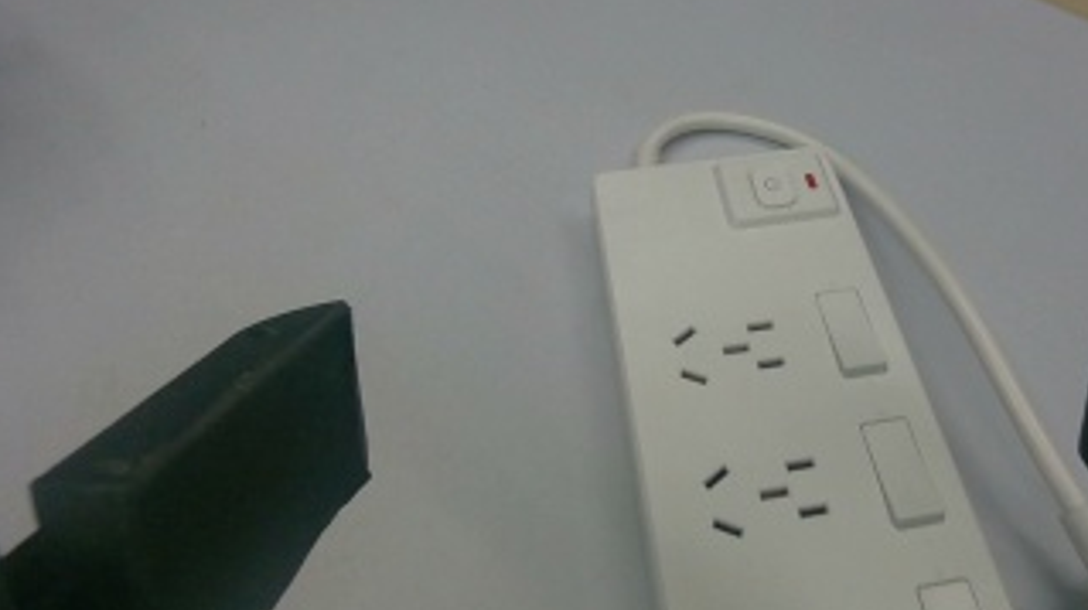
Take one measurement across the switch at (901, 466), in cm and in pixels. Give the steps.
Real span ≈ 2.7 cm
Edges: (887, 421), (920, 521)
Span in pixels = √((920 − 887)² + (521 − 421)²) = 105 px
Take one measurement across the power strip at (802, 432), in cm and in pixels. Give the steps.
Real span ≈ 8.3 cm
Edges: (638, 458), (932, 413)
Span in pixels = √((932 − 638)² + (458 − 413)²) = 297 px
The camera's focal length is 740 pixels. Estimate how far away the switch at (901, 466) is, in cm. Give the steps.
Distance = focal length × real span / span in pixels = 740 × 2.7 / 105 = 19.0 cm
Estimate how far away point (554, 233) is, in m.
0.27
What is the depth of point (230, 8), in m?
0.34
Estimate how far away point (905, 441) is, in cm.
20.3
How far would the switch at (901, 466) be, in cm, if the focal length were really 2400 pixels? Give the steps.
Distance = focal length × real span / span in pixels = 2400 × 2.7 / 105 = 61.7 cm
